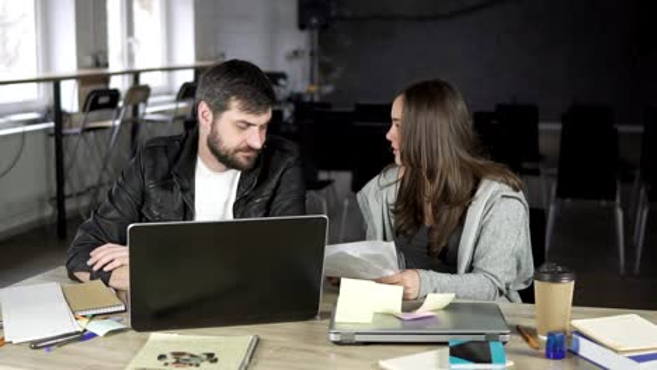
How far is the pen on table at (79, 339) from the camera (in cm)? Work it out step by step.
Endpoints: (44, 350), (95, 333)
Physical span ~ 10.3 cm
Span in the image = sqrt((95 - 44)**2 + (350 - 333)**2) = 54 px
Focal length ~ 1410 px
Depth = focal length * physical span / span in the image = 1410 * 10.3 / 54 = 268.9 cm
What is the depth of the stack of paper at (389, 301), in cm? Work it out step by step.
Endpoints: (339, 287), (454, 299)
Physical span ~ 22.2 cm
Span in the image = sqrt((454 - 339)**2 + (299 - 287)**2) = 116 px
Depth = focal length * physical span / span in the image = 1410 * 22.2 / 116 = 269.8 cm
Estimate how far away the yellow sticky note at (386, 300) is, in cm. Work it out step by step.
Endpoints: (388, 284), (388, 313)
Physical span ~ 5.5 cm
Span in the image = 313 - 284 = 29 px
Depth = focal length * physical span / span in the image = 1410 * 5.5 / 29 = 267.4 cm
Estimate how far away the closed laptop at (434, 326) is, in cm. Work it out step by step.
Endpoints: (330, 323), (507, 322)
Physical span ~ 32.9 cm
Span in the image = sqrt((507 - 330)**2 + (323 - 322)**2) = 177 px
Depth = focal length * physical span / span in the image = 1410 * 32.9 / 177 = 262.1 cm
